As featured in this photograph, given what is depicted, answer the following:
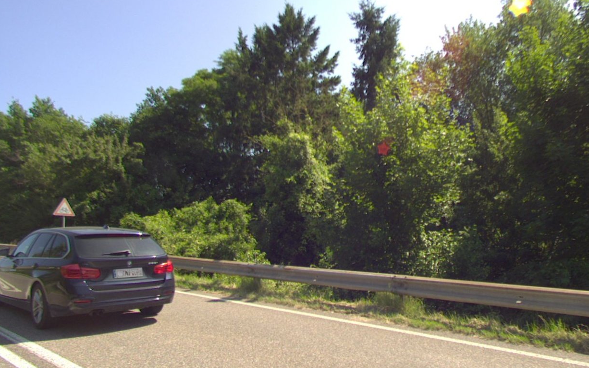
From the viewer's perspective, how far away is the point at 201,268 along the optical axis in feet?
20.8

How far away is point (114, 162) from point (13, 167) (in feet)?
53.7

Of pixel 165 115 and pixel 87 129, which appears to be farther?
pixel 87 129

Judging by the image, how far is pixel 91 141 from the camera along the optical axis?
36.6 m

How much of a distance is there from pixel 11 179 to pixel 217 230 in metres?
24.5

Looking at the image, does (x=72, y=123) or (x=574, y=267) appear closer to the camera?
(x=574, y=267)

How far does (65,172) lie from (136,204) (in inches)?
231

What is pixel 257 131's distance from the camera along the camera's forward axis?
124 ft

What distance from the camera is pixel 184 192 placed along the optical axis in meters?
34.6

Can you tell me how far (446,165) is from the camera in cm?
1313

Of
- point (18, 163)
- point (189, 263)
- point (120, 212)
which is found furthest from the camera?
point (18, 163)

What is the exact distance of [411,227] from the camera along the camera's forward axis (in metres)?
12.7

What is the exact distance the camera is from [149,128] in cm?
3992

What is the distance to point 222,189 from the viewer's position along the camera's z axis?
3636cm

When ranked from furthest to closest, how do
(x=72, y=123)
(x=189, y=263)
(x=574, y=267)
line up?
(x=72, y=123), (x=574, y=267), (x=189, y=263)

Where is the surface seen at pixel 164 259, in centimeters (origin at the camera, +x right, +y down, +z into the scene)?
(-158, 90, 596)

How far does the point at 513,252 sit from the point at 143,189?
2546 centimetres

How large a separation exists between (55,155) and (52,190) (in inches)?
132

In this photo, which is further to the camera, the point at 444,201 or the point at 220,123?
the point at 220,123

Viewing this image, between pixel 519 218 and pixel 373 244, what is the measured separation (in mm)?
5754

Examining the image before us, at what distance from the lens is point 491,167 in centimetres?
1649

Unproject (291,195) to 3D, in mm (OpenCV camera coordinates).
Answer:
(-83, 472, 19921)

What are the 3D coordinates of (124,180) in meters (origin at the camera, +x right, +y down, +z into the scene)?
(-12.65, -0.19, 37.18)
